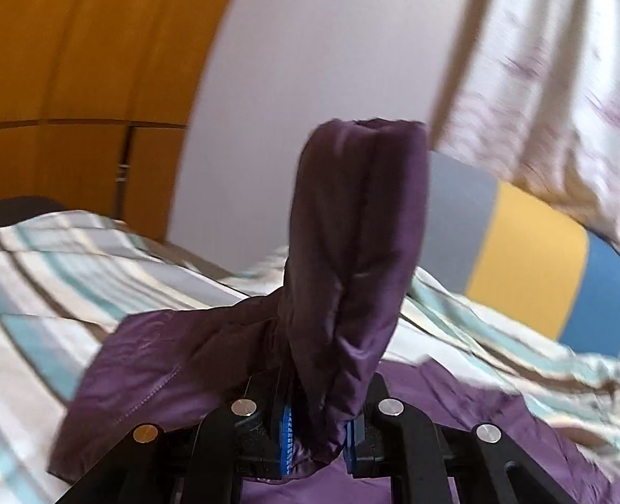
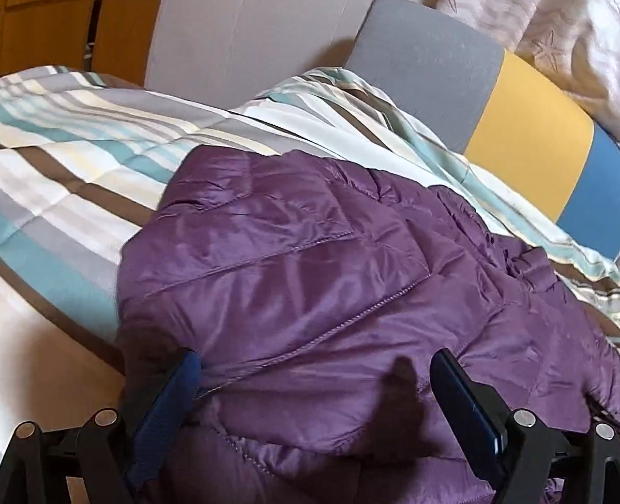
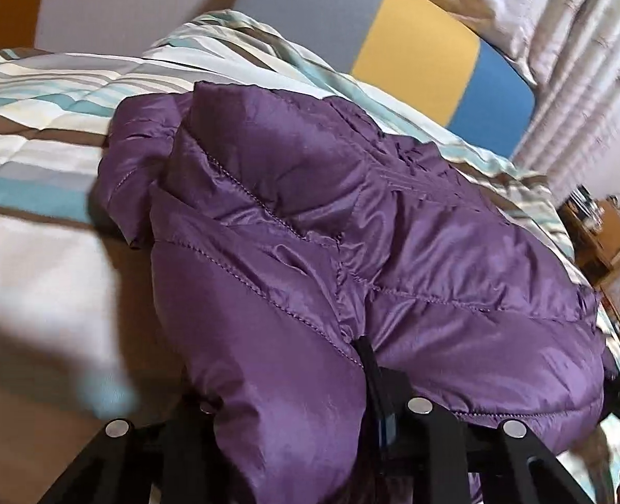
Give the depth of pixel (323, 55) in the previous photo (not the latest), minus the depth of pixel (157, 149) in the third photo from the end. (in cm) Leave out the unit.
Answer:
-25.8
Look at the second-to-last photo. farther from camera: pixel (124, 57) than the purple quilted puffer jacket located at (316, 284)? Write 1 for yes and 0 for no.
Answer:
1
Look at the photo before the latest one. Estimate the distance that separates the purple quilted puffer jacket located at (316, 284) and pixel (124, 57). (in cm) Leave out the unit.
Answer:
145.7
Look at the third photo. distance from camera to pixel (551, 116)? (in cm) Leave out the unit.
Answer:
97.9
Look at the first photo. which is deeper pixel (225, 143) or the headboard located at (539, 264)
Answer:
pixel (225, 143)
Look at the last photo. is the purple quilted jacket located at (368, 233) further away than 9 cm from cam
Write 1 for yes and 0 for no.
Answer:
1
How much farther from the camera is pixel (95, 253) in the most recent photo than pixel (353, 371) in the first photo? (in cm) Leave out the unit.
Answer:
7.4
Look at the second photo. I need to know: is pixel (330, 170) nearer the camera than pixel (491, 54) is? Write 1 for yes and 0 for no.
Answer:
1
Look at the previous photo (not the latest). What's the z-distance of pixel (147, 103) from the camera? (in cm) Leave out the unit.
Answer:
30.8
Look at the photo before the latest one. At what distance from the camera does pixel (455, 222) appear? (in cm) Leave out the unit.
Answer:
27.8
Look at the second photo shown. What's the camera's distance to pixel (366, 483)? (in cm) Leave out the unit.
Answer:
9.6
